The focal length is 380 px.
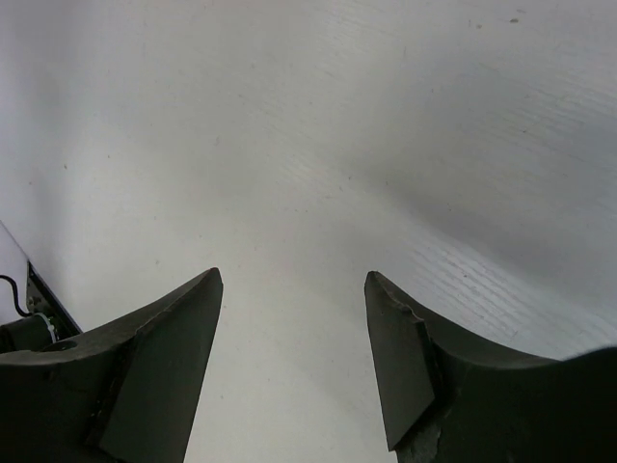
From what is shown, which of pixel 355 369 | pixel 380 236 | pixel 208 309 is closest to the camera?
pixel 208 309

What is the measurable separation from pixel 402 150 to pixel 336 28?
83 millimetres

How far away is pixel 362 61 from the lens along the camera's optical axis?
21.6cm

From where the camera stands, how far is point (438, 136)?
199mm

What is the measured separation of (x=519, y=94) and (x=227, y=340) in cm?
28.2

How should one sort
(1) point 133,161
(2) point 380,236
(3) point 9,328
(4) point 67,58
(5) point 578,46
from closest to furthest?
(5) point 578,46 → (2) point 380,236 → (1) point 133,161 → (4) point 67,58 → (3) point 9,328

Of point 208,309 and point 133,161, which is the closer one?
point 208,309

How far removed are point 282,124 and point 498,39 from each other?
0.14 m

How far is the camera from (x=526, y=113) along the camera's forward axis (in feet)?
0.57

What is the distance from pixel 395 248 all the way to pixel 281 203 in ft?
0.29

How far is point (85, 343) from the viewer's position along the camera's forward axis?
0.08 m

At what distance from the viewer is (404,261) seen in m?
0.22

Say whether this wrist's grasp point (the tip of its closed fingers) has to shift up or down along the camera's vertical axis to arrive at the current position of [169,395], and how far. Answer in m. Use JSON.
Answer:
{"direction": "down", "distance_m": 0.024}

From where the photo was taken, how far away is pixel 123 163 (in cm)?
38.0

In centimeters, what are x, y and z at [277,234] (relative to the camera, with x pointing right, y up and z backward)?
(-2.3, 0.2, -27.7)

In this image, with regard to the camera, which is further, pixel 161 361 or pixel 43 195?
pixel 43 195

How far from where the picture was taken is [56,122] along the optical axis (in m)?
0.45

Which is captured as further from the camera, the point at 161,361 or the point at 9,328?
the point at 9,328

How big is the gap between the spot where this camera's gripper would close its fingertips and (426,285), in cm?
10.1

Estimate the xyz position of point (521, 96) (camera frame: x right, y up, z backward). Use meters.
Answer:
(0.099, 0.065, -0.174)

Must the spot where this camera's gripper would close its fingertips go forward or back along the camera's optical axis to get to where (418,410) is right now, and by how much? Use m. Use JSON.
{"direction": "back", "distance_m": 0.065}

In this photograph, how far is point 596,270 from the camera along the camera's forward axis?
16.9cm

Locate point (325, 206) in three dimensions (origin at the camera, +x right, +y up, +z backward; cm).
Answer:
(1.1, 2.0, -24.8)

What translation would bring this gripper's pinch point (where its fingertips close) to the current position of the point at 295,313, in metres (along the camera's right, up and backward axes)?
(-0.004, -0.039, -0.131)

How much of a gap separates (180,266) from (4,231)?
47.7cm

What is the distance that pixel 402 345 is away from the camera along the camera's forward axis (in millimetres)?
98

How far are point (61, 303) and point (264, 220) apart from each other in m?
0.44
